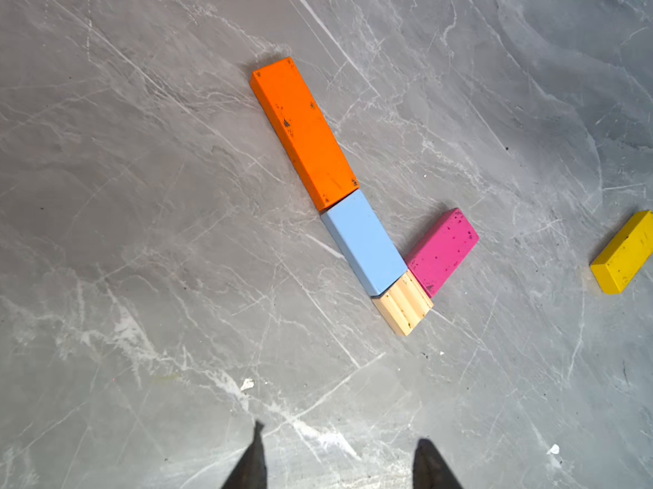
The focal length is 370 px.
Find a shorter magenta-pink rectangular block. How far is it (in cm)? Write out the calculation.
Pixel: (441, 250)
Edge pixels: (424, 237), (459, 265)
Span in the image = √((459 - 424)² + (265 - 237)²) = 45 px
Physical span ≈ 3.2 cm
Distance from the camera = focal length × physical span / span in the image = 370 × 3.2 / 45 = 26.3 cm
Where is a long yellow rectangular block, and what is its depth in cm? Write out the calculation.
Pixel: (627, 250)
Edge pixels: (612, 239), (643, 265)
Span in the image = √((643 - 612)² + (265 - 239)²) = 40 px
Physical span ≈ 3.7 cm
Distance from the camera = focal length × physical span / span in the image = 370 × 3.7 / 40 = 34.2 cm
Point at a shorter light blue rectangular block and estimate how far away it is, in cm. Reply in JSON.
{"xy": [364, 242], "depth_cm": 23.7}
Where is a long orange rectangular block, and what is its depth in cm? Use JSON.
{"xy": [303, 131], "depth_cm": 23.1}
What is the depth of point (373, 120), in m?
0.27
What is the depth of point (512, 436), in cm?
28.0
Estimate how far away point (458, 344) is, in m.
0.27
